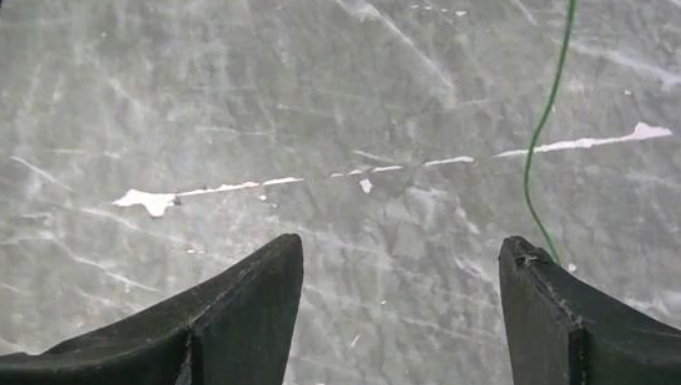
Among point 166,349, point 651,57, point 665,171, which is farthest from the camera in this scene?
point 651,57

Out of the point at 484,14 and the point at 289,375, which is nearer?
the point at 289,375

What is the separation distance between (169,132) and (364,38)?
0.136 m

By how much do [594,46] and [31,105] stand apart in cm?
36.3

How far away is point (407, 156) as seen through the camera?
0.314 metres

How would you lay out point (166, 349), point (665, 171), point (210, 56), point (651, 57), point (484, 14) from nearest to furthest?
1. point (166, 349)
2. point (665, 171)
3. point (651, 57)
4. point (484, 14)
5. point (210, 56)

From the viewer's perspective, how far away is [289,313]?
14.2 cm

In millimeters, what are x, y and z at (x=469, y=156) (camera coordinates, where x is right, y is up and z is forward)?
(75, 21, 305)

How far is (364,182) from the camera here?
314 mm

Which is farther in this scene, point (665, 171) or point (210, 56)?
point (210, 56)

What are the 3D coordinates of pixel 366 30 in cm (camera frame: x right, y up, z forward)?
(1.7, 10.5, 34.9)

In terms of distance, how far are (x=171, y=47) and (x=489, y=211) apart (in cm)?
23.6

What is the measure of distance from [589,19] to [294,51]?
0.188 meters

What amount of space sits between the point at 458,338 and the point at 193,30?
26.3 centimetres

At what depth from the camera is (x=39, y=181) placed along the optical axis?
1.192ft

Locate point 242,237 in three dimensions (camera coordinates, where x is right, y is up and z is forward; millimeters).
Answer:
(-54, -25, 320)

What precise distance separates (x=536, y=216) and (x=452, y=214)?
0.153 feet

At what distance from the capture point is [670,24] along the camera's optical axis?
303mm

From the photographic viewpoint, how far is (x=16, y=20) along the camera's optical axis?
415 mm

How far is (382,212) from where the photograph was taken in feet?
1.003

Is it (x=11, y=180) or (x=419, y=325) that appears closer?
(x=419, y=325)

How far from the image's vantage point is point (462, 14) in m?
0.337

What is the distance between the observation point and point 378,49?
1.122 ft
